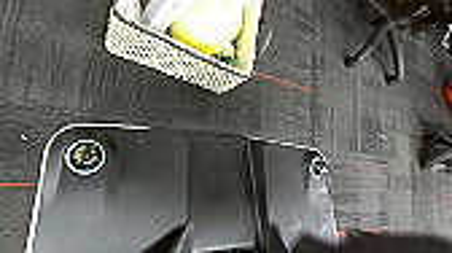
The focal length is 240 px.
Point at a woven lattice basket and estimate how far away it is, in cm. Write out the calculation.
Location: (143, 47)
Edges: (108, 29), (233, 86)
Size in the image = sqrt((233 - 108)**2 + (86 - 29)**2) = 137 px
Real size ~ 36.7 cm
Distance from the camera = focal length * real size / size in the image = 240 * 36.7 / 137 = 64.3 cm
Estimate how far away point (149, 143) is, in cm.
43.4
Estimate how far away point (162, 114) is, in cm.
72.9
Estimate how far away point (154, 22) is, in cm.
59.5
